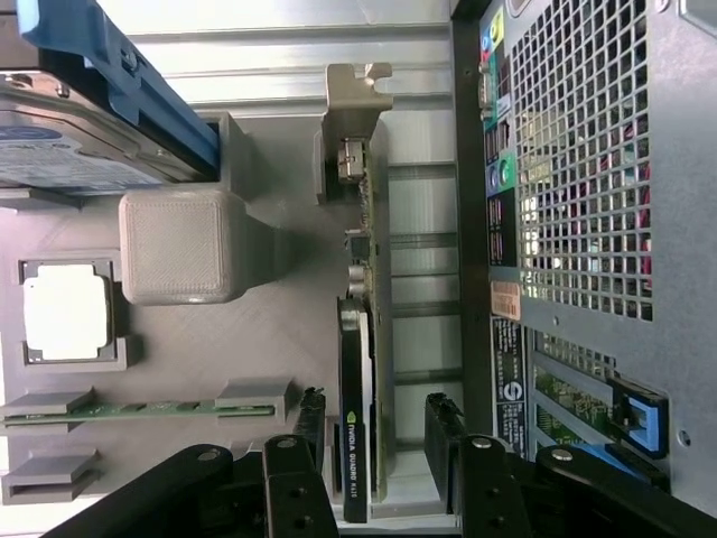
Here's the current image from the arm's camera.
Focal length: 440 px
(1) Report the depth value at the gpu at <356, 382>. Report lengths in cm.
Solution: Roughly 17.3 cm from the viewpoint.
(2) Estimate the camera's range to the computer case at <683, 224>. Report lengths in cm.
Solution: It's 10.1 cm away.
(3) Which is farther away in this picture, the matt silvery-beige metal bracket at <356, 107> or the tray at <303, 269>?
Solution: Probably the tray.
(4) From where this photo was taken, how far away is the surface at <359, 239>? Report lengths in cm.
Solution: Looks like 17.8 cm.
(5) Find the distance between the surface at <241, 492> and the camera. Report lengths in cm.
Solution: I'd say 9.3 cm.
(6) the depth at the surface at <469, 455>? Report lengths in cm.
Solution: Maybe 9.7 cm.
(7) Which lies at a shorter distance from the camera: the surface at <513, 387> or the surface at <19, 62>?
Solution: The surface at <19, 62>, it seems.
